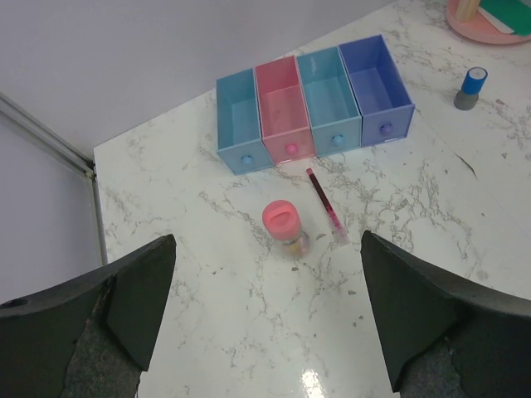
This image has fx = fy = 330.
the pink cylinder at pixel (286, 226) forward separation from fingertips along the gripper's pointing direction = 0.13 meters
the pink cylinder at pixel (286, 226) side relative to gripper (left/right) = right
